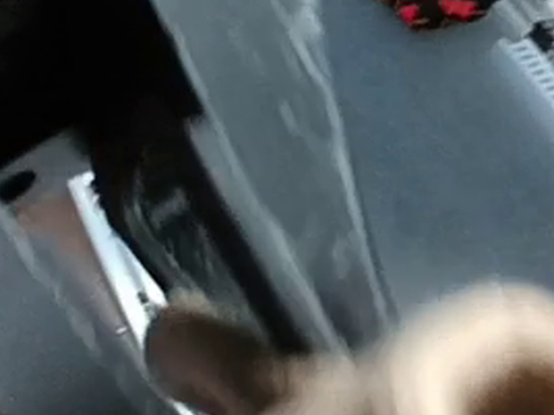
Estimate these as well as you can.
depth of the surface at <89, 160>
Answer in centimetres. I'd estimate 10.6 centimetres.
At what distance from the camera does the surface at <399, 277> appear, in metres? It's roughly 0.490 metres from the lens.
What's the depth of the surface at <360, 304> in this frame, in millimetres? Maybe 65 millimetres.
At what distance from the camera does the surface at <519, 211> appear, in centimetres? Looks like 55.4 centimetres.
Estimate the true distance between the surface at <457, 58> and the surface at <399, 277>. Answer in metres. 0.260 metres or so.
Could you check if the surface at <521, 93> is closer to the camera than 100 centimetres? Yes
